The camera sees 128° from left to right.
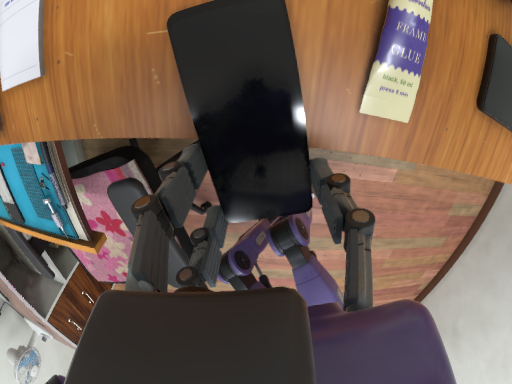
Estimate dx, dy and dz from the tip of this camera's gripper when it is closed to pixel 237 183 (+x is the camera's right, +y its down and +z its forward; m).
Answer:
(-0.018, -0.007, 0.012)

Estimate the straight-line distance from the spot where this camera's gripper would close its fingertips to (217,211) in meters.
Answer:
0.043

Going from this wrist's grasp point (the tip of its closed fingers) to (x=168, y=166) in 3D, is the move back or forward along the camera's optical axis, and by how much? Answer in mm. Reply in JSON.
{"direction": "back", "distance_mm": 27}

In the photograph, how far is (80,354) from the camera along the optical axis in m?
0.018

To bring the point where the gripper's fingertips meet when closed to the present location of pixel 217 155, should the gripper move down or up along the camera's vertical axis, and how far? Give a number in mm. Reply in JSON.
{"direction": "up", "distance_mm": 25}

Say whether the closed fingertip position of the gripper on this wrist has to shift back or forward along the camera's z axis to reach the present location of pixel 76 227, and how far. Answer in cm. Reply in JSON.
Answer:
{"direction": "forward", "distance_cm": 18.9}

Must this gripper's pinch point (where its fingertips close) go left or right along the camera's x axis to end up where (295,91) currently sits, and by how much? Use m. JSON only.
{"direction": "right", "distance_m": 0.020}

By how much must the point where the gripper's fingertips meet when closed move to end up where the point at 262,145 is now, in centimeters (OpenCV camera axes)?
(0.0, -3.1, -0.5)

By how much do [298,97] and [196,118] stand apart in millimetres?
66

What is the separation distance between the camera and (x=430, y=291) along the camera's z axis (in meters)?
1.547

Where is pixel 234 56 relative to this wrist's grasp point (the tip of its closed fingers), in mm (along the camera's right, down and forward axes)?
(-17, -80, -37)

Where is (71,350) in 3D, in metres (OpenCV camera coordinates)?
(-1.521, 1.306, 1.109)

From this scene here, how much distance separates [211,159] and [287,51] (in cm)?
8.7

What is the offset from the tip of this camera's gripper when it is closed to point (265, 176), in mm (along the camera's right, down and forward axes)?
(3, -11, 8)

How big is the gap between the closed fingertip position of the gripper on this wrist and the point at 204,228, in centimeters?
4.9

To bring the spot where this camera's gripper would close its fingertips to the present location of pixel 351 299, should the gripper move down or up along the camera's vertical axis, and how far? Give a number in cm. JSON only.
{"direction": "down", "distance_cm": 3.7}

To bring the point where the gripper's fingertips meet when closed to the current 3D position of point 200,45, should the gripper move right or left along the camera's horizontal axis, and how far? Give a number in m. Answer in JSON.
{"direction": "left", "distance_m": 0.037}

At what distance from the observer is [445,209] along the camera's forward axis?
3.673 ft

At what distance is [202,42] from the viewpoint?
0.112 metres

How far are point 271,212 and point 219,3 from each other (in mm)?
153
